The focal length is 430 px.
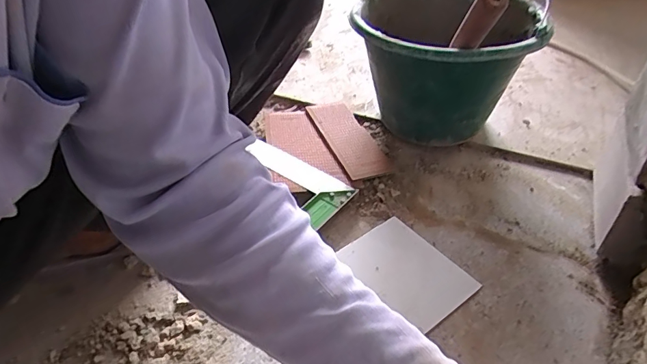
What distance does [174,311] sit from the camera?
1.537ft

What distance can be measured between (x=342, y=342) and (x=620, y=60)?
928 millimetres

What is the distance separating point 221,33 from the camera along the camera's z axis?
0.279m

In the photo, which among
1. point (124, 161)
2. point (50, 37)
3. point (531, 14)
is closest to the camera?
point (50, 37)

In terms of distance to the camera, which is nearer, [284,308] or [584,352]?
[284,308]

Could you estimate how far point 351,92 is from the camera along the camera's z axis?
77.4cm

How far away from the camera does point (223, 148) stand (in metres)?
0.263

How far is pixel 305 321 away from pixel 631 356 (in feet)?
1.104

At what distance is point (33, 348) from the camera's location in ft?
1.447

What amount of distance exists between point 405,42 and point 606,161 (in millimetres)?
308

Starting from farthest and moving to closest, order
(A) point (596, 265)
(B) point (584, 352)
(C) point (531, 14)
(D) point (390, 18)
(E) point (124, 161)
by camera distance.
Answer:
(D) point (390, 18) > (C) point (531, 14) > (A) point (596, 265) > (B) point (584, 352) > (E) point (124, 161)

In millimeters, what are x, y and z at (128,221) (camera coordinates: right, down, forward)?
(-116, 23, 255)

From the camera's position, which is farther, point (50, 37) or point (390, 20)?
point (390, 20)

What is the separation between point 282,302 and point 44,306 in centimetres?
37.5

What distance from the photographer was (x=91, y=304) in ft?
1.581

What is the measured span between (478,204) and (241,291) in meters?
0.418

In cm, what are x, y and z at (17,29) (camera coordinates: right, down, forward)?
(-13.7, -6.8, 19.1)

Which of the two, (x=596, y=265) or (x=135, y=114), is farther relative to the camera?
(x=596, y=265)

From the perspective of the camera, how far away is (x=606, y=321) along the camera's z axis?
44.6cm

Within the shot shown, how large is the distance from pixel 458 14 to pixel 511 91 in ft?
0.595

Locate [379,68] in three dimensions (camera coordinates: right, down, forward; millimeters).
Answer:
(80, -161, 604)

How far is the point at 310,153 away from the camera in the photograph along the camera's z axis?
2.250 feet

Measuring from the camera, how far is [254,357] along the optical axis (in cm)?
43.1
